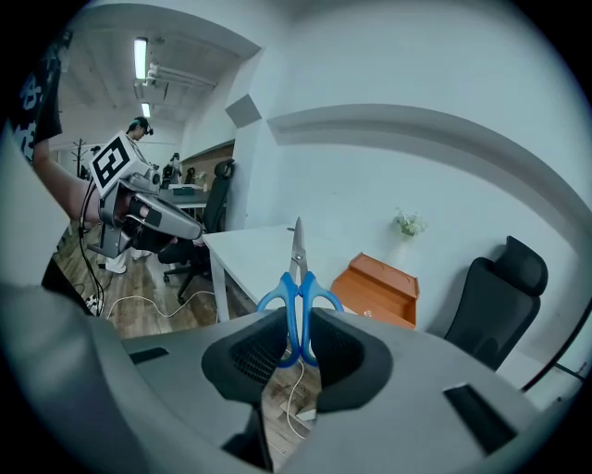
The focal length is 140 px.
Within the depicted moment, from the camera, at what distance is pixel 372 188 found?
616mm

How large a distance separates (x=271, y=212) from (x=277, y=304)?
2.874 ft

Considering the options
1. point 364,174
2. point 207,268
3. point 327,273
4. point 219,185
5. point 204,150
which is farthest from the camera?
point 204,150

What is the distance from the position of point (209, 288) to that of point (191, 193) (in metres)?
0.982

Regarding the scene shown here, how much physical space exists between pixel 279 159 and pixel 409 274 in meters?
1.078

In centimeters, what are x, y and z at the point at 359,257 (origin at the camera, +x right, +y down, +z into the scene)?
(22.5, 7.4, 49.4)

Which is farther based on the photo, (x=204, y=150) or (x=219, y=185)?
(x=204, y=150)

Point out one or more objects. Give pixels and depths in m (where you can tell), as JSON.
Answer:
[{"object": "box", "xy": [384, 292], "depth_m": 0.385}, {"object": "small plant", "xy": [407, 223], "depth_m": 0.460}, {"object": "scissors", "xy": [298, 295]}]

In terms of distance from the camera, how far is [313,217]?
33.64 inches

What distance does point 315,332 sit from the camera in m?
0.096

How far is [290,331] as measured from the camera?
10.3cm

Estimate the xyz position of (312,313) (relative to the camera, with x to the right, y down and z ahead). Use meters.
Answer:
(0.011, 0.060, 0.104)

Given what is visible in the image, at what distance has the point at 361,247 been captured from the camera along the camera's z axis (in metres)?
0.703

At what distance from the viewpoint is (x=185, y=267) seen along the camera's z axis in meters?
1.055

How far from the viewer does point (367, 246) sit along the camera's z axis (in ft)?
2.236

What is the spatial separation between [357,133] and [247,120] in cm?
78.7

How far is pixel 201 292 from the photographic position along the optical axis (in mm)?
1012

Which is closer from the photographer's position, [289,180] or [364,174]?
[364,174]
